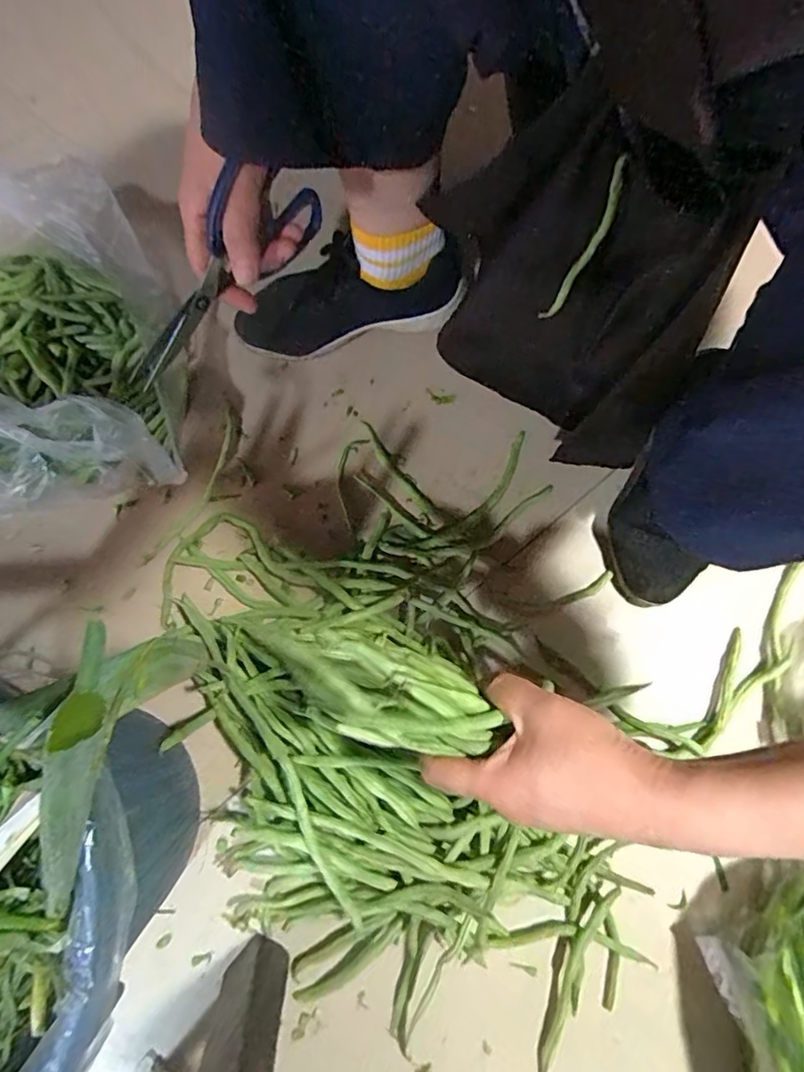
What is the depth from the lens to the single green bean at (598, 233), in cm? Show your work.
Opposite edges: (627, 156), (545, 319)
Physical size parallel to the image plane ≈ 14.0 cm
Size in the image = sqrt((627 - 545)^2 + (319 - 156)^2) = 182 px
Focal length ≈ 550 px
Distance = focal length * physical size / size in the image = 550 * 14.0 / 182 = 42.3 cm
